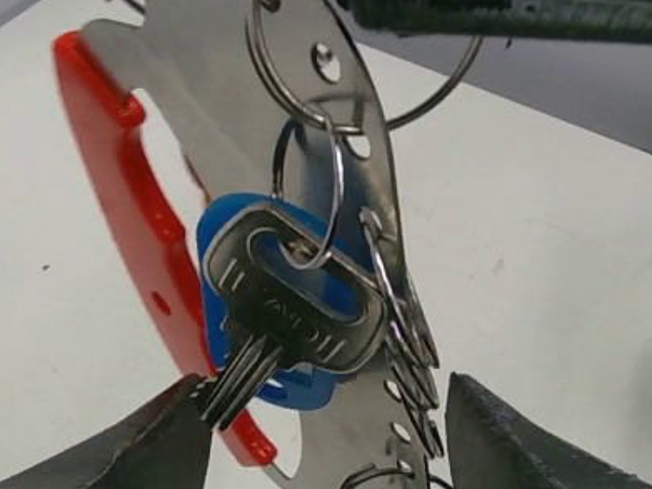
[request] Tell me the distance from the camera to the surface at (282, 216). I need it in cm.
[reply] Around 12.9 centimetres
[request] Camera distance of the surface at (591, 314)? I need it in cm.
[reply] Around 49.2 centimetres
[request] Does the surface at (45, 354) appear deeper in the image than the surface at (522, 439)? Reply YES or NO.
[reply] YES
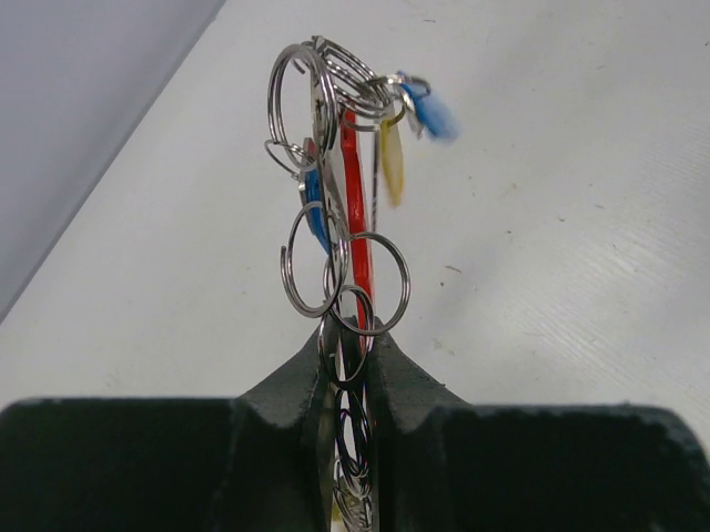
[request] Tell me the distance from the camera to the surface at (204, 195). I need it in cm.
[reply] Around 51.4 centimetres
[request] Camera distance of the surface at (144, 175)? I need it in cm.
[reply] Around 56.2 centimetres
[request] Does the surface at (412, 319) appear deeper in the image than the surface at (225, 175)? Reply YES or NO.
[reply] NO
